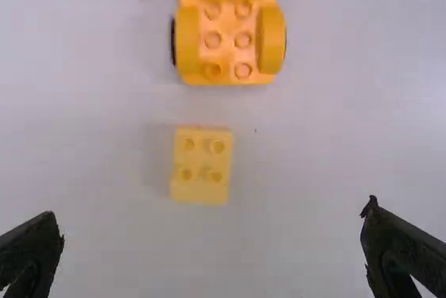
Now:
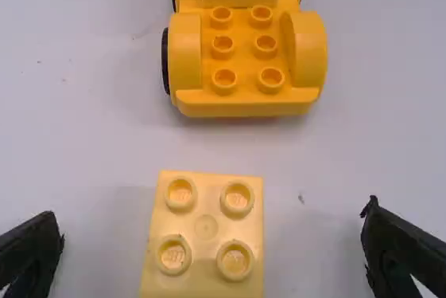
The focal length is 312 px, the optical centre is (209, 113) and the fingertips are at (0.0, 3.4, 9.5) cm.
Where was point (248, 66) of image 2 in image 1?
[230, 55]
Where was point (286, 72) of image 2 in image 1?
[255, 63]
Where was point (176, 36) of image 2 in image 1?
[181, 35]
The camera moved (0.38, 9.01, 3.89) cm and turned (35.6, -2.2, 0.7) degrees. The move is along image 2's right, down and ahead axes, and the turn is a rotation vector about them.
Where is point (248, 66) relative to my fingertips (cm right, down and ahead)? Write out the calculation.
In image 1: (230, 55)
Lens distortion: small
Without the rotation = (230, 55) rotated by (-35.6, 2.2, -0.7) degrees = (245, 259)
Parallax in y = 259 - 66 = 193 px
Pixels from centre = 259 - 113 = 146 px
Depth = (focal length * move down - pixels from centre * move ahead) / parallax = (312 * 9.01 - 146 * 3.89) / 193 = (2811.12 - 567.94) / 193 = 2243.18 / 193 = 11.6 cm
Right of the camera = (x - centre x) * depth / focal length = (248 - 209) * 11.6 / 312 = 1.4 cm
Down from the camera = (y - centre y) * depth / focal length = (66 - 113) * 11.6 / 312 = -1.7 cm
From the fingertips = (right, down, depth) - fingertips = (1.4, -1.7, 11.6) - (0.0, 3.4, 9.5) = (1.4, -5.1, 2.1) cm
Would closing now pinch that exact spot? no
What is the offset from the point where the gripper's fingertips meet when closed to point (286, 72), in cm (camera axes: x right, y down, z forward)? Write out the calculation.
In image 1: (255, 63)
Lens distortion: small
Without the rotation = (255, 63) rotated by (-35.6, 2.2, -0.7) degrees = (274, 268)
Parallax in y = 268 - 72 = 196 px
Pixels from centre = 268 - 113 = 155 px
Depth = (focal length * move down - pixels from centre * move ahead) / parallax = (312 * 9.01 - 155 * 3.89) / 196 = (2811.12 - 602.95) / 196 = 2208.17 / 196 = 11.3 cm
Right of the camera = (x - centre x) * depth / focal length = (286 - 209) * 11.3 / 312 = 2.8 cm
Down from the camera = (y - centre y) * depth / focal length = (72 - 113) * 11.3 / 312 = -1.5 cm
From the fingertips = (right, down, depth) - fingertips = (2.8, -1.5, 11.3) - (0.0, 3.4, 9.5) = (2.8, -4.9, 1.8) cm
Would closing now pinch that exact spot? no
